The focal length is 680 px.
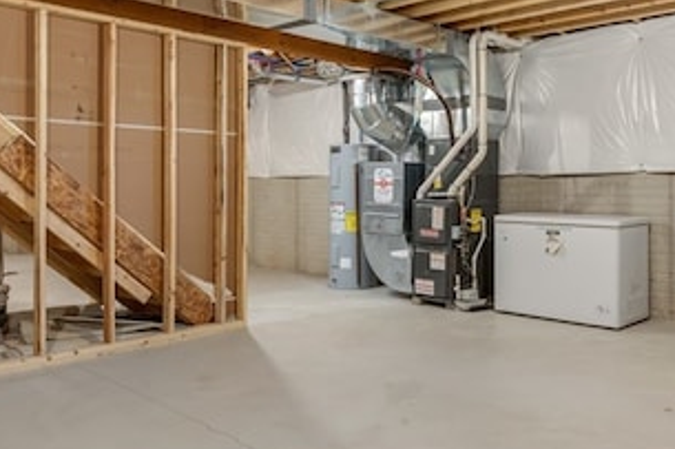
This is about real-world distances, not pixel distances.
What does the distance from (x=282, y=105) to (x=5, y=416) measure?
18.5 ft

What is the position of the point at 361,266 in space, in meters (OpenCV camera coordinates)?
(0.26, 0.40, 6.86)

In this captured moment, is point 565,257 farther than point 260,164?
No

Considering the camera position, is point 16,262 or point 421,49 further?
point 16,262

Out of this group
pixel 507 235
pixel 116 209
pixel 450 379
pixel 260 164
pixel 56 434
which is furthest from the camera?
pixel 260 164

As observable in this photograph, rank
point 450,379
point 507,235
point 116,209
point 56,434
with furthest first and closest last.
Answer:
point 507,235 > point 116,209 > point 450,379 > point 56,434

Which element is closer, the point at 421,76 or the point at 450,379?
the point at 450,379

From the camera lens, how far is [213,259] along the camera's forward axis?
16.5 feet

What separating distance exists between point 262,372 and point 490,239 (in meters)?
2.67

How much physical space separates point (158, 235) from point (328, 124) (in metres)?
3.58

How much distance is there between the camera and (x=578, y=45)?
5.43 meters

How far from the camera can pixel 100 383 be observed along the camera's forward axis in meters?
3.81

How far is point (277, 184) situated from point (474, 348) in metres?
4.75

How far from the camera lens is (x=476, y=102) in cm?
564

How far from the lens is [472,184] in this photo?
226 inches

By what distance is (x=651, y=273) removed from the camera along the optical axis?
518 cm

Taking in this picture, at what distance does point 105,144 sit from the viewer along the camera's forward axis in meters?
4.34

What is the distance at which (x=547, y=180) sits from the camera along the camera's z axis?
5.80 meters

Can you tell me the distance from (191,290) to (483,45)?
3.03m

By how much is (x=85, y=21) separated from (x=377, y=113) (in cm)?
287

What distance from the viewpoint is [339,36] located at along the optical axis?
491 centimetres

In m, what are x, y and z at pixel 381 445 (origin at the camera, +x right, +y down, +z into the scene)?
(0.19, 0.87, 2.79)

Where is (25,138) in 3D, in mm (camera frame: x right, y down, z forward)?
(-1764, -506, 4050)
